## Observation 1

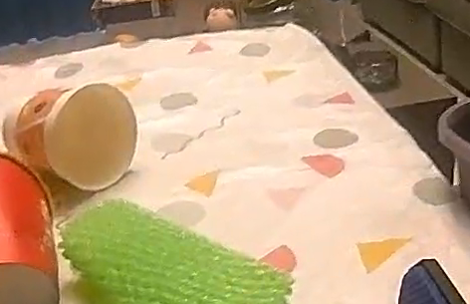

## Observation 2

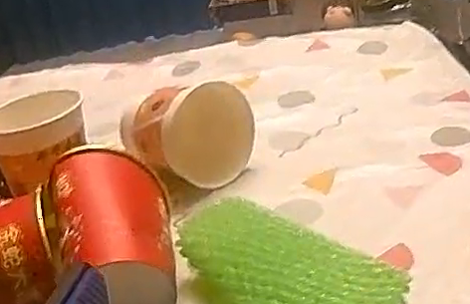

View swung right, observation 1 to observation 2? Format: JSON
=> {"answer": "no"}
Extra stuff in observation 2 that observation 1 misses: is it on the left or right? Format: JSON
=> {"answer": "left"}
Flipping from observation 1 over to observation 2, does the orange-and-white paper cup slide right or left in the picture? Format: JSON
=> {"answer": "right"}
